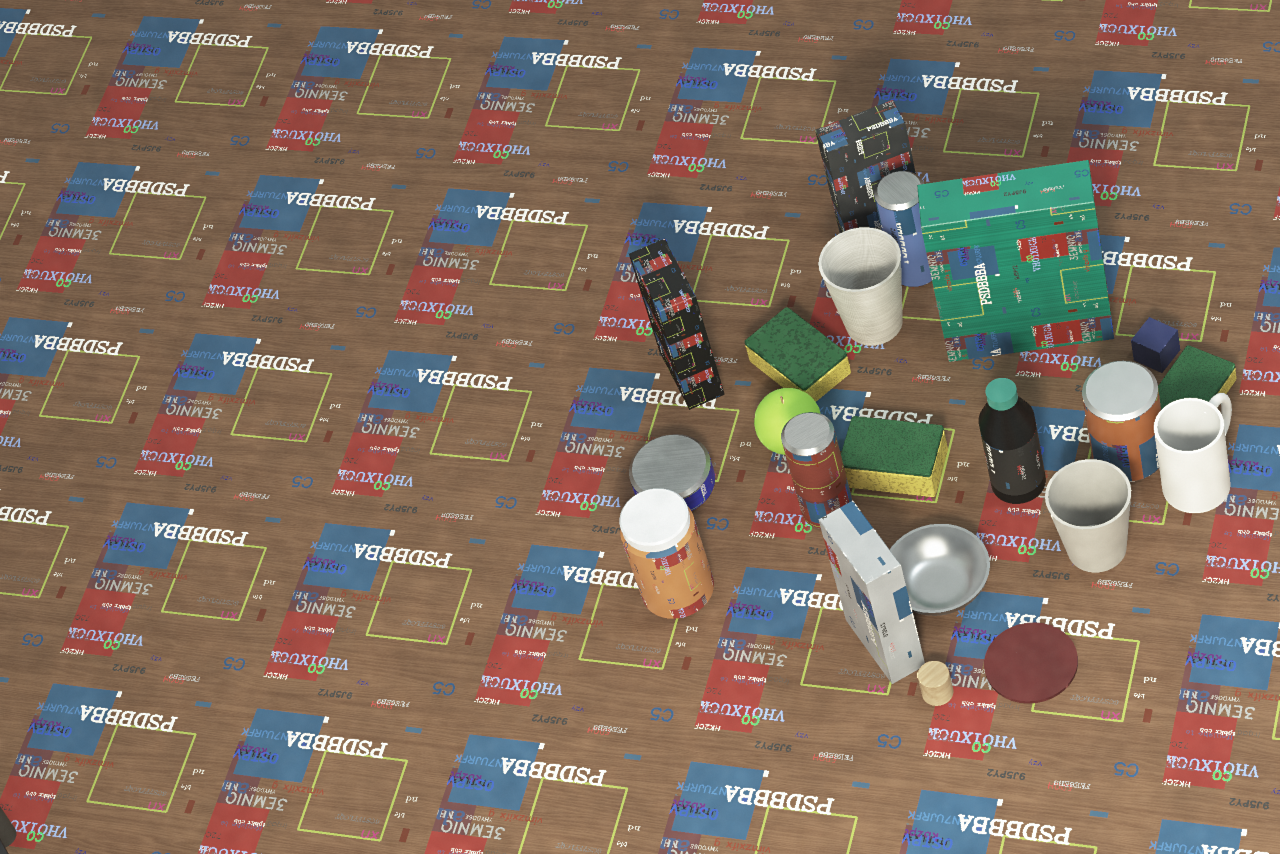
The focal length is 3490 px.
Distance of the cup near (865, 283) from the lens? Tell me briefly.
3.66 meters or so.
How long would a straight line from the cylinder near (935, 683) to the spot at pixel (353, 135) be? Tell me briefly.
About 1.06 meters.
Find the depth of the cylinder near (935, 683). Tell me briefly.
About 3.34 meters from the camera.
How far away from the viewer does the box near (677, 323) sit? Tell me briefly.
Somewhere near 3.54 meters.
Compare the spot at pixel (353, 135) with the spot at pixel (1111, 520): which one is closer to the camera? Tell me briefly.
Looks like the spot at pixel (1111, 520).
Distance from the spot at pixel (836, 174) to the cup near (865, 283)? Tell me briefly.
Straight line: 0.12 meters.
